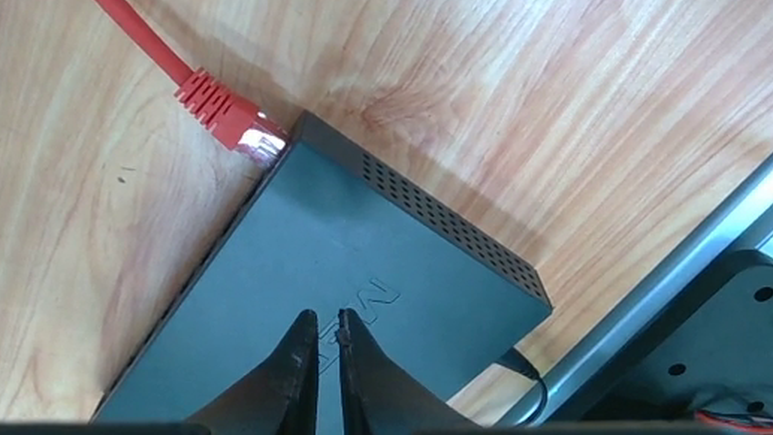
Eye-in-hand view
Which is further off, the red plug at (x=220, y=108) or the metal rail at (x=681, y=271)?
metal rail
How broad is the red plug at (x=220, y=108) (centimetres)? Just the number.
1.4
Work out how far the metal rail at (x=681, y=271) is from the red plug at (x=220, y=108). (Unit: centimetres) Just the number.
16.7
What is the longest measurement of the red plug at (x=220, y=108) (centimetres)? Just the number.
3.2
